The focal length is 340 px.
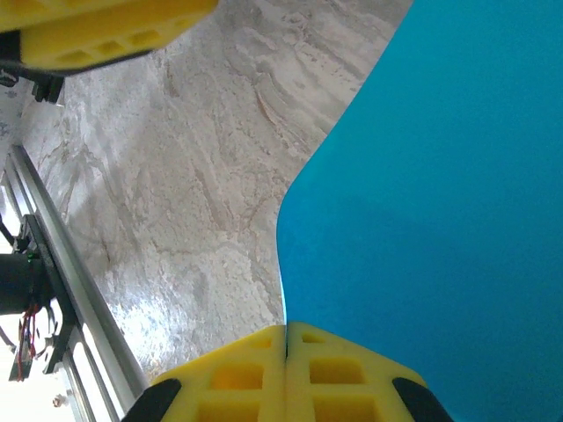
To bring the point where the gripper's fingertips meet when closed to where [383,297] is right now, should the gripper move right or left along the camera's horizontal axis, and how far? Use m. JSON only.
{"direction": "right", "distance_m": 0.030}

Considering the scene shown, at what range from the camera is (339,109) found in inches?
5.55

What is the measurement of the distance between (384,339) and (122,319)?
206 millimetres

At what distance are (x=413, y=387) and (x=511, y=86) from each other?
0.082 meters

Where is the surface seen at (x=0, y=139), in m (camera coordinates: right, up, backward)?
(-0.448, 0.114, -0.540)

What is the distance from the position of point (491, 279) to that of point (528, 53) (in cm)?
6.2

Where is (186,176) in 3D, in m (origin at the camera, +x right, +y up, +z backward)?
(-0.059, 0.021, -0.209)

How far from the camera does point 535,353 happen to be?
0.271 feet

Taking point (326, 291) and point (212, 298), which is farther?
point (212, 298)

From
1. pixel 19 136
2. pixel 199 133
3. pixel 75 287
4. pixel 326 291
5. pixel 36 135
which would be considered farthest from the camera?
pixel 19 136

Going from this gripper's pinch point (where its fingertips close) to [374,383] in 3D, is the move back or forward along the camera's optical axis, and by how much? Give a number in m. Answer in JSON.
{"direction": "back", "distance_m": 0.032}

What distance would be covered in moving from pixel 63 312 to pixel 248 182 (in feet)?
0.798

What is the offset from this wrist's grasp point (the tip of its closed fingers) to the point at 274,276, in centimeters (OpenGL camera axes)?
(-0.5, 0.6, -6.1)

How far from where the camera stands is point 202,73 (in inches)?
8.25

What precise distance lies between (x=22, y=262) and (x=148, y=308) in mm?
211

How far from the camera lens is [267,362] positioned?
2.74 inches

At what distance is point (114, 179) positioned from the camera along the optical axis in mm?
276

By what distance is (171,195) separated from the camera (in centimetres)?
21.8

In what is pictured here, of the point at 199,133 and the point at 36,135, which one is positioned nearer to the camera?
the point at 199,133

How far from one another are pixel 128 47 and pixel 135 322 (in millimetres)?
182

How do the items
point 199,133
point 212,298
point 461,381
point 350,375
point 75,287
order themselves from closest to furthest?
point 350,375, point 461,381, point 212,298, point 199,133, point 75,287

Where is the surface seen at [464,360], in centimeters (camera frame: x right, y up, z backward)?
(4.9, -4.0, -9.2)

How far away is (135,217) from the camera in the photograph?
9.73 inches

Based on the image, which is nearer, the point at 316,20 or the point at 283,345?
the point at 283,345

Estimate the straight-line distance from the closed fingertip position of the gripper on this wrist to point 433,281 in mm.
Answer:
44

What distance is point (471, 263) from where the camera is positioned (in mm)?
90

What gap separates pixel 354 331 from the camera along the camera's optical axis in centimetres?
10.9
